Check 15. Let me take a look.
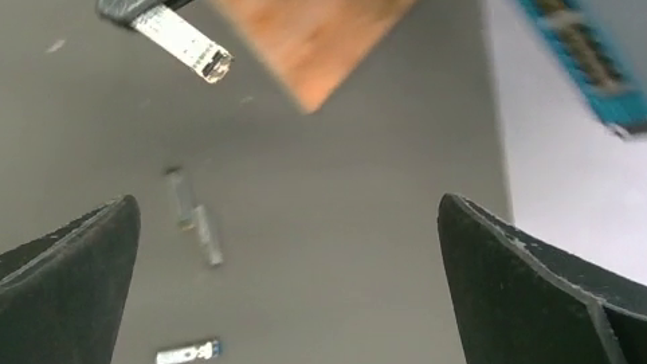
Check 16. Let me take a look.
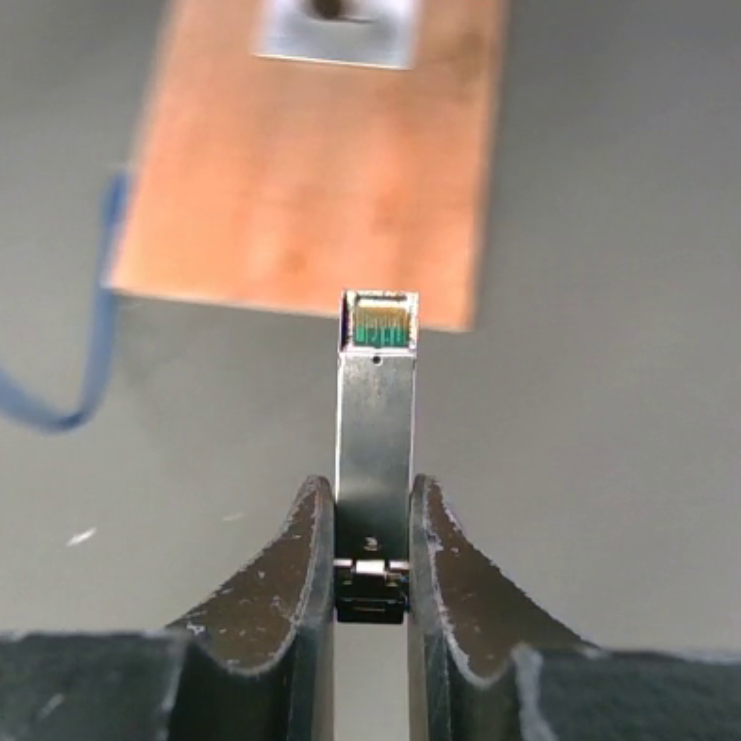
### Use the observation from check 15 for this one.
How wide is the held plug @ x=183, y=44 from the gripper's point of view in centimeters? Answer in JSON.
{"estimate_cm": 1.4}

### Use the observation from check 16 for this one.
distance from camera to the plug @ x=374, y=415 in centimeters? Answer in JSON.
{"estimate_cm": 13.1}

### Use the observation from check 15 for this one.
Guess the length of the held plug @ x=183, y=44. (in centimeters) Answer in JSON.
{"estimate_cm": 3.9}

